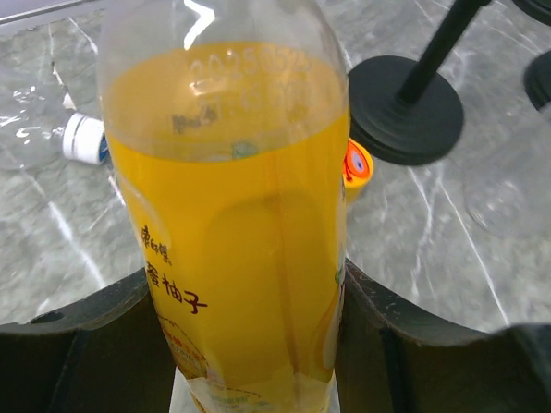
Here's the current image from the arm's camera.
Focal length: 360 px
**Is the spot at (153, 356) or is the spot at (408, 36) the farther one from the camera? Reply in plain English.**
The spot at (408, 36), by depth.

**Say the depth of the spot at (353, 339). Reply in plain English.**
Close to 95 mm.

**Along the viewing direction, how far away is the spot at (83, 120)? Reply in plain English.**
The spot at (83, 120) sits about 235 mm away.

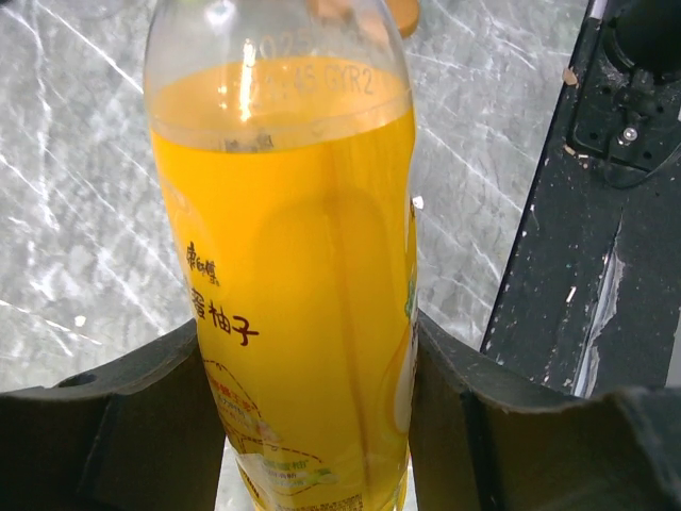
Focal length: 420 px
**Is the spot at (301, 247) or is the spot at (501, 356) the farther one from the camera? Reply in plain English.**
The spot at (501, 356), by depth.

**Say the depth of the spot at (57, 77). Reply in plain English.**
Close to 316 mm.

**Along the viewing direction, how far away is the spot at (588, 277)? Reply in plain English.**
The spot at (588, 277) sits about 284 mm away.

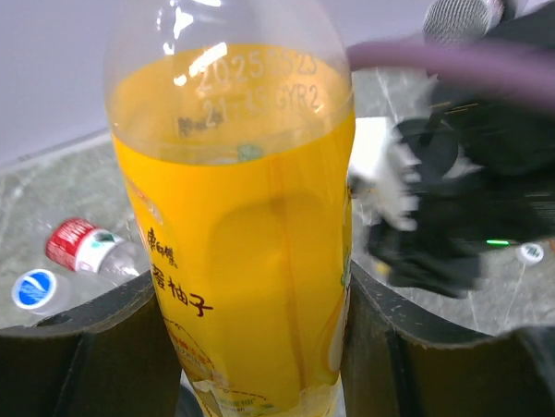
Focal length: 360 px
**Is the spot at (327, 325) or is the spot at (418, 244) the farther one from the camera? Reply in plain English.**
The spot at (418, 244), by depth.

**Say the depth of the spot at (404, 182). Reply in plain English.**
Close to 256 mm.

**Along the viewing direction, how far away is the spot at (124, 312)? Reply in plain English.**
The spot at (124, 312) sits about 82 mm away.

